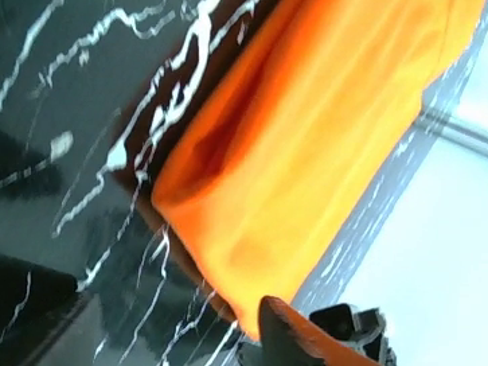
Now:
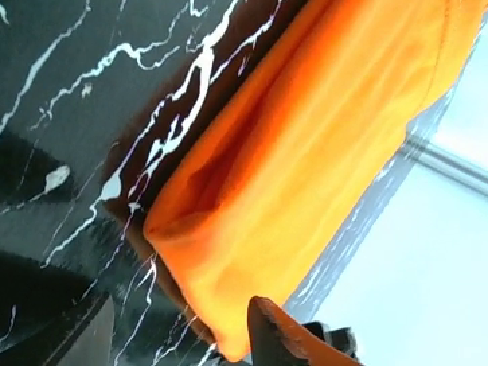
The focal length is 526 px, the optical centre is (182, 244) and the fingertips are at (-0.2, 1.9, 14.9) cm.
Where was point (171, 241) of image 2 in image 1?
[181, 208]
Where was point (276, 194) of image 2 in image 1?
[286, 162]
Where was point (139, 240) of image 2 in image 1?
[148, 210]
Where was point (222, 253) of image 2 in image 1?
[235, 223]
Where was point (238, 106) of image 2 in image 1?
[239, 73]
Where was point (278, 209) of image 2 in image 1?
[290, 178]
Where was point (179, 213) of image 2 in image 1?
[187, 180]
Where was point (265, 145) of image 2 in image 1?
[267, 110]
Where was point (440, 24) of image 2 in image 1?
out of view
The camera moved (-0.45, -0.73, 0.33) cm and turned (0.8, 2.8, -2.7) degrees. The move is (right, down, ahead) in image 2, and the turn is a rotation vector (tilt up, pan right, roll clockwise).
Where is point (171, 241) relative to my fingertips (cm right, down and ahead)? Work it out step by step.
In image 1: (181, 208)
Lens distortion: small
Corrected for the turn = (181, 208) rotated by (-0.8, -2.8, 2.7) degrees = (157, 215)
Disparity in y = 215 - 241 = -26 px
Pixels from centre = 215 - 244 = -29 px
Depth = (focal length × move down - pixels from centre × move ahead) / disparity = (526 × (-0.73) - (-29) × 0.33) / (-26) = (-383.98 - (-9.57)) / (-26) = -374.41 / (-26) = 14.4 cm
Right of the camera = (x - centre x) × depth / focal length = (171 - 182) × 14.4 / 526 = -0.3 cm
Down from the camera = (y - centre y) × depth / focal length = (241 - 244) × 14.4 / 526 = -0.1 cm
From the fingertips = (right, down, depth) - fingertips = (-0.3, -0.1, 14.4) - (-0.2, 1.9, 14.9) = (-0.1, -2.0, -0.5) cm
Between the fingers? maybe
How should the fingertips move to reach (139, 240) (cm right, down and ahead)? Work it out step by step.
In image 1: (148, 210)
Lens distortion: small
Corrected for the turn = (148, 210) rotated by (-0.8, -2.8, 2.7) degrees = (124, 215)
Disparity in y = 215 - 240 = -25 px
Pixels from centre = 215 - 244 = -29 px
Depth = (focal length × move down - pixels from centre × move ahead) / disparity = (526 × (-0.73) - (-29) × 0.33) / (-25) = (-383.98 - (-9.57)) / (-25) = -374.41 / (-25) = 15.0 cm
Right of the camera = (x - centre x) × depth / focal length = (139 - 182) × 15.0 / 526 = -1.2 cm
Down from the camera = (y - centre y) × depth / focal length = (240 - 244) × 15.0 / 526 = -0.1 cm
From the fingertips = (right, down, depth) - fingertips = (-1.2, -0.1, 15.0) - (-0.2, 1.9, 14.9) = (-1.0, -2.0, 0.1) cm
Between the fingers? no
